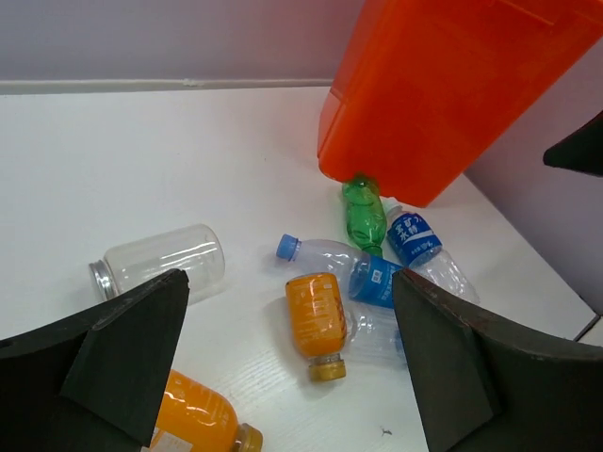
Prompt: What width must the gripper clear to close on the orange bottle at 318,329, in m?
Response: I'd estimate 0.059 m.

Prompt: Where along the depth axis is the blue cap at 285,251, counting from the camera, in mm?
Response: It's about 467 mm away.

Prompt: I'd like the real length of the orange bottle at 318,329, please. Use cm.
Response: Somewhere around 11.3 cm.

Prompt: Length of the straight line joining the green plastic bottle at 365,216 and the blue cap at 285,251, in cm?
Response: That's roughly 14.8 cm.

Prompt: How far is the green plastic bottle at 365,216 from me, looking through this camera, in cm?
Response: 54.9 cm from the camera.

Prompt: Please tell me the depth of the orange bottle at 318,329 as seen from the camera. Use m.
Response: Depth: 0.398 m.

